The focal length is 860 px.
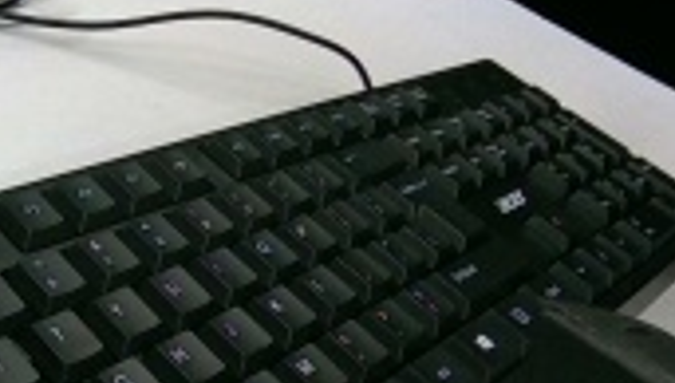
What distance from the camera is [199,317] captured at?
0.705 feet

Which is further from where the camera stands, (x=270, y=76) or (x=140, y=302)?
(x=270, y=76)

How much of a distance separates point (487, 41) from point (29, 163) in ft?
1.11

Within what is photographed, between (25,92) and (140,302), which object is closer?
(140,302)

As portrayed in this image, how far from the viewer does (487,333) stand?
0.26m

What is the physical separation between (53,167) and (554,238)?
6.98 inches

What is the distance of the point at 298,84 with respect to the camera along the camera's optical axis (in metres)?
0.40

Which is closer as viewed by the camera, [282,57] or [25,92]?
[25,92]

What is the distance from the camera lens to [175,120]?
32.7cm

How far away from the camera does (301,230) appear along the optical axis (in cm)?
26.1

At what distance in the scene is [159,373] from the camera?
0.638 feet

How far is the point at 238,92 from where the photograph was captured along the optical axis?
368 millimetres

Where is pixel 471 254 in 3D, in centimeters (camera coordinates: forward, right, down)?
(29.4, 4.2, 2.1)

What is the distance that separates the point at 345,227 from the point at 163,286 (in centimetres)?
7.5

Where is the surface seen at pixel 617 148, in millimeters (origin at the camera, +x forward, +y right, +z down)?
(420, 120, -17)

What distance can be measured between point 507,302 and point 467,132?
0.10 m

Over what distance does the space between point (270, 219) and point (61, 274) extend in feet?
0.26

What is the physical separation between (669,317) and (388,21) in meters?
0.23

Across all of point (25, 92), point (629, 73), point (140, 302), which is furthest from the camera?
point (629, 73)

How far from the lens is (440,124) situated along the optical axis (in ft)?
1.19

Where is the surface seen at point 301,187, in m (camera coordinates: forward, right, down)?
(0.279, -0.012, -0.001)

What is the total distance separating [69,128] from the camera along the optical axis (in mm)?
295

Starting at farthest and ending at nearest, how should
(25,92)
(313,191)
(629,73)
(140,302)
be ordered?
(629,73) > (25,92) > (313,191) > (140,302)
